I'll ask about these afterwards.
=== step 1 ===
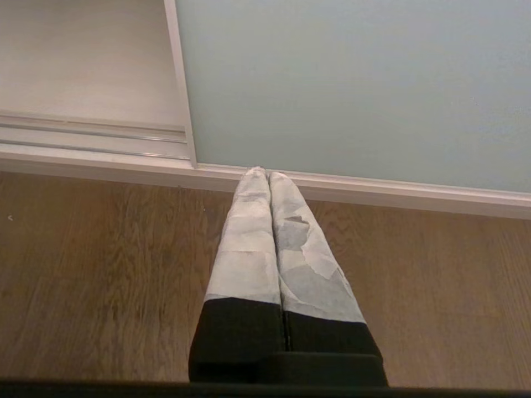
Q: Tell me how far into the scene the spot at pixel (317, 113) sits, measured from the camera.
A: 57 cm
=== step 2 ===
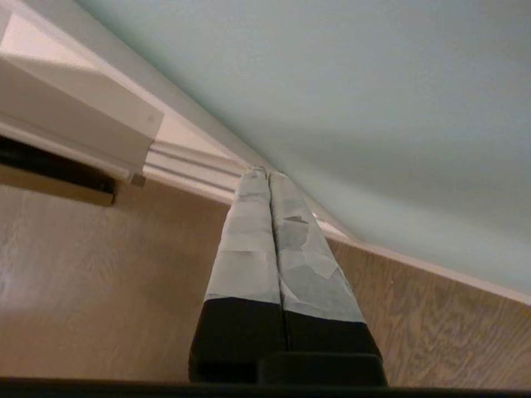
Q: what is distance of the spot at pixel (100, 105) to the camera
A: 80 cm
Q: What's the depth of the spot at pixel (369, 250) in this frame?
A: 85 cm
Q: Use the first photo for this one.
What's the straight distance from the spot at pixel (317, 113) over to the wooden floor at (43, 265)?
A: 62 cm
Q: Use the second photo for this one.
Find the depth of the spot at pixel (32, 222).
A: 121 cm
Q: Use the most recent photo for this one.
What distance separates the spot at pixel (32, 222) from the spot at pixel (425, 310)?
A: 127 cm
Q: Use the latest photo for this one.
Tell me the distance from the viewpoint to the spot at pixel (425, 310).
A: 80 cm
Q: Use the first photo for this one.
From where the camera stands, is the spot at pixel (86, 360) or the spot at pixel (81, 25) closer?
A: the spot at pixel (86, 360)
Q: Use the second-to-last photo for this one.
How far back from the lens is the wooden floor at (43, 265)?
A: 69 cm
